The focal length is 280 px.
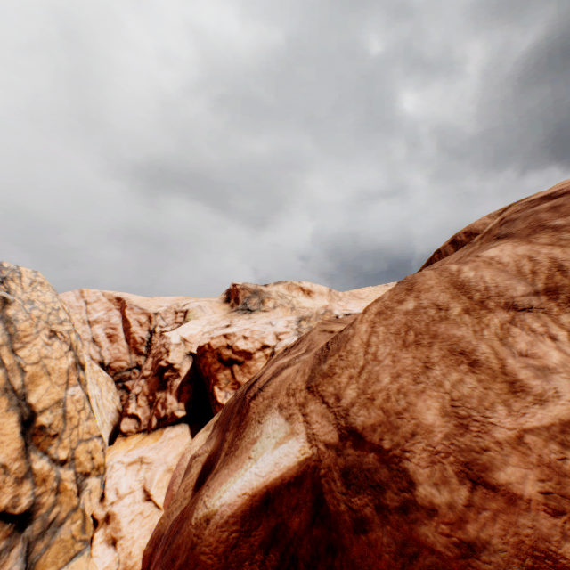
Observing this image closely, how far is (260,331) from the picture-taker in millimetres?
25188

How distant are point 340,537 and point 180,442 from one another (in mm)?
25135

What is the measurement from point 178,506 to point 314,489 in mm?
6764

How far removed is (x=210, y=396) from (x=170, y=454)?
16.9ft

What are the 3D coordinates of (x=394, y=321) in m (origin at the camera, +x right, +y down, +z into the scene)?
(1.69, 0.56, 4.41)

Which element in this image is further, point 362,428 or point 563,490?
point 362,428

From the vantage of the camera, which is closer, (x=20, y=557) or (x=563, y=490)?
(x=563, y=490)

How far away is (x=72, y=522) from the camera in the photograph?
1809 centimetres

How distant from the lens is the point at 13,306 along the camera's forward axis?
1786 cm

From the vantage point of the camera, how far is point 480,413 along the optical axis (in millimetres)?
2838

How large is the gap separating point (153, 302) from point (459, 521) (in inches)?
1664

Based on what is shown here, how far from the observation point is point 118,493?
20234 mm

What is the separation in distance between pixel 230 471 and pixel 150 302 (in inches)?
1560

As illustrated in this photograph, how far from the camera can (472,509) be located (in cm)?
241

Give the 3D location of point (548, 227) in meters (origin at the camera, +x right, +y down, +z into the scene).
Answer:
(4.99, -1.09, 5.41)

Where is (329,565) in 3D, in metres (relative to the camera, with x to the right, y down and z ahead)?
(0.46, 2.89, 2.94)

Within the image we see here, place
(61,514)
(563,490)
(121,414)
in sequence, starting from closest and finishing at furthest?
(563,490) < (61,514) < (121,414)

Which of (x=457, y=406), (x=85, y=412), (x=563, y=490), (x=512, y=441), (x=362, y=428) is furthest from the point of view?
(x=85, y=412)

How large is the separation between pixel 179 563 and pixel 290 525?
1.57 meters

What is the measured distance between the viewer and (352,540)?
283cm

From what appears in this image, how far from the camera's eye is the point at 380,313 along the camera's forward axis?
474 centimetres

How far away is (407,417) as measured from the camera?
3070 mm

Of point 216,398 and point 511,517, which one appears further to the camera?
point 216,398
